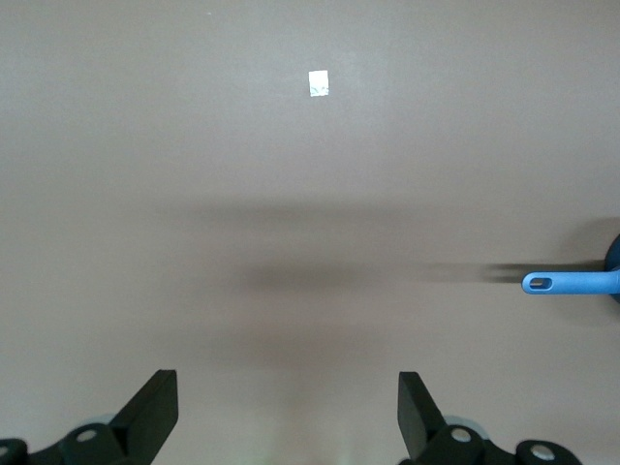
the small white scrap near column 318, row 83 offset left or right:
Right: 1.7 cm
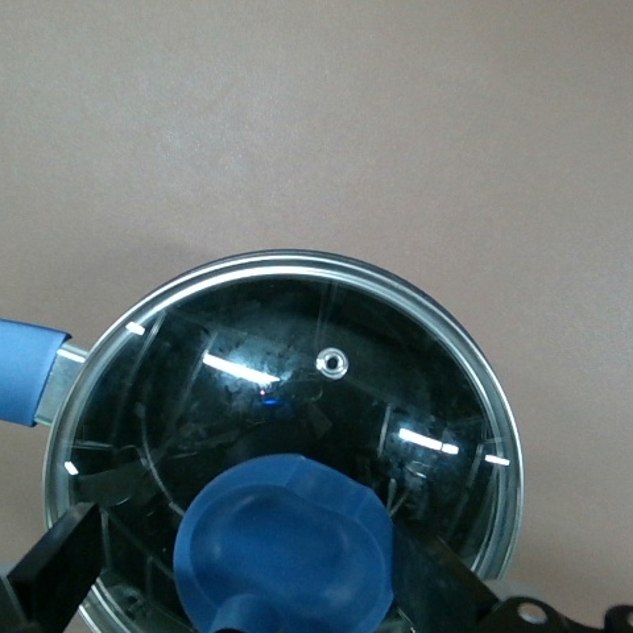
the blue knob near column 286, row 541 offset left or right:
Right: 1.1 cm
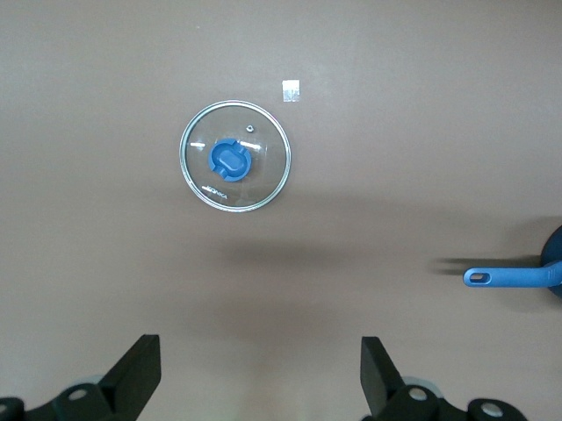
the blue knob near column 235, row 155 offset left or right:
Left: 5.8 cm
